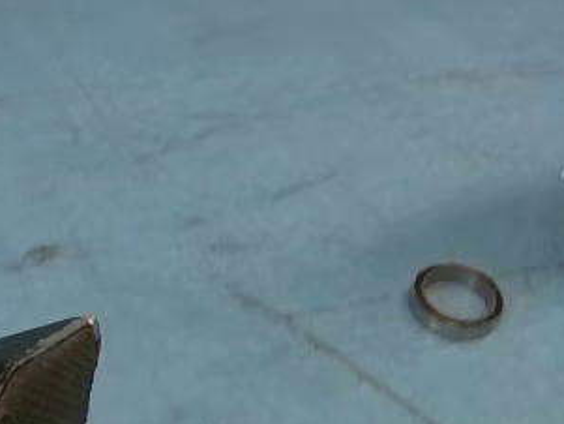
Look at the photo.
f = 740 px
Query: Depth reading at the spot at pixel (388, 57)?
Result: about 9.8 in
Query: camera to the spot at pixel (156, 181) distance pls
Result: about 7.4 in
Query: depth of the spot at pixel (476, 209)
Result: about 7.5 in
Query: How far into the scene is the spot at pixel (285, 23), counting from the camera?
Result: about 10.4 in
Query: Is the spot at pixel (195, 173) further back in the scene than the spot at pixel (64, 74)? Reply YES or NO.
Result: NO
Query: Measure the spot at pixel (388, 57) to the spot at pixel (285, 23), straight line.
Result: about 1.6 in
